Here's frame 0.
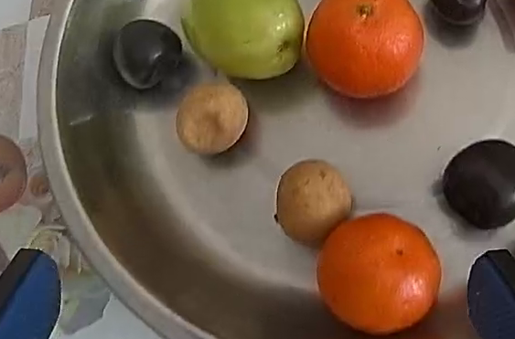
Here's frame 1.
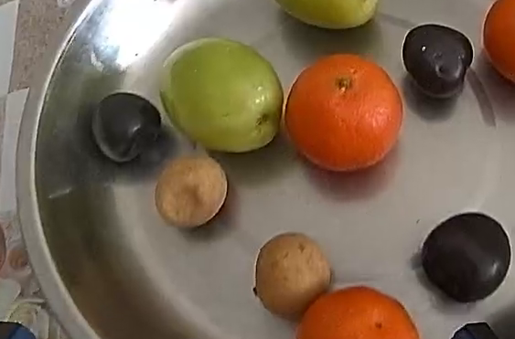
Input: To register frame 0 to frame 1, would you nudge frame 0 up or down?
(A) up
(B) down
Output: B
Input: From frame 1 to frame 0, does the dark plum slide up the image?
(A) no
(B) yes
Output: B
